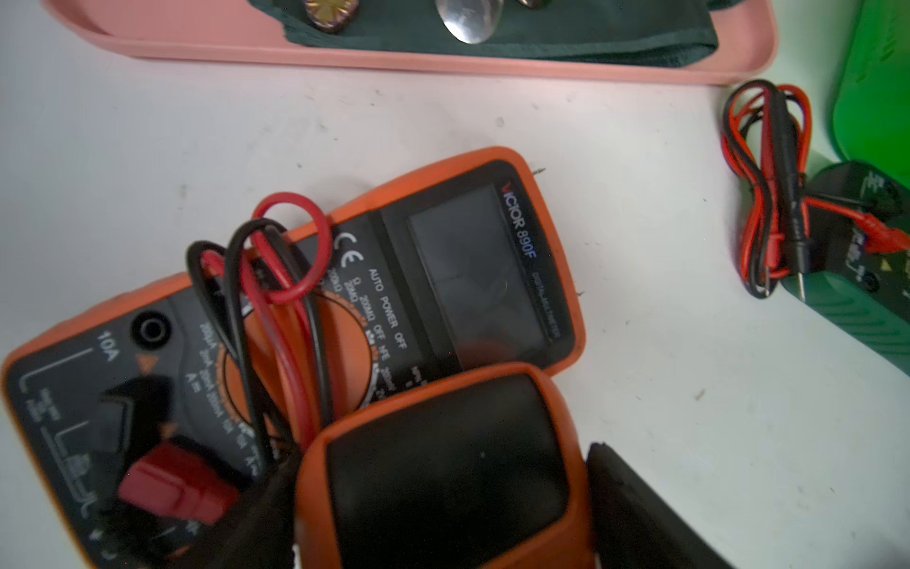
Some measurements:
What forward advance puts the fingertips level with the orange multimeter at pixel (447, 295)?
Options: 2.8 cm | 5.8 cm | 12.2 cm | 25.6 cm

2.8 cm

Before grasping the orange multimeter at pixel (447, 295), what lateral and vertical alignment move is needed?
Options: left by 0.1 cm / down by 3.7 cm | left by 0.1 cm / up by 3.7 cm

left by 0.1 cm / up by 3.7 cm

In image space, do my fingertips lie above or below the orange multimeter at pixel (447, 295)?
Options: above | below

below

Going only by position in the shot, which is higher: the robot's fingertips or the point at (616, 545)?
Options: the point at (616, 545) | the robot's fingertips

the robot's fingertips

